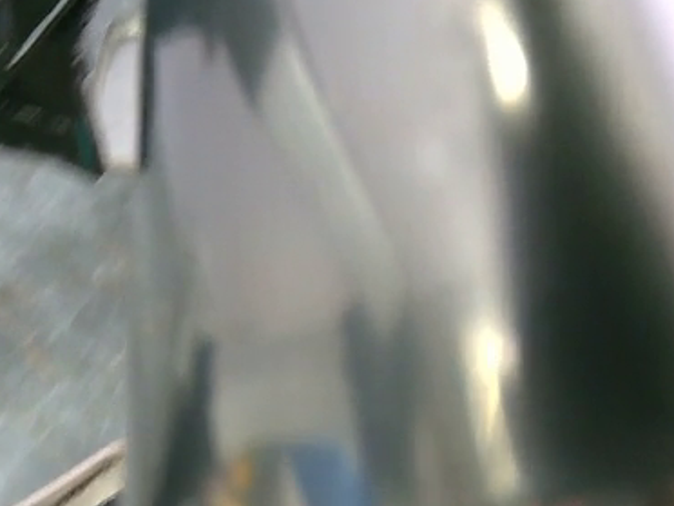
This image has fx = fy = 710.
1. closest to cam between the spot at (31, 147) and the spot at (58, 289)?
The spot at (31, 147).
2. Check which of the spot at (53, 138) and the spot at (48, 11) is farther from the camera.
The spot at (53, 138).
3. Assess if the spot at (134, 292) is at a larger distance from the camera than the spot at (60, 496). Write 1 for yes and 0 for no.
1
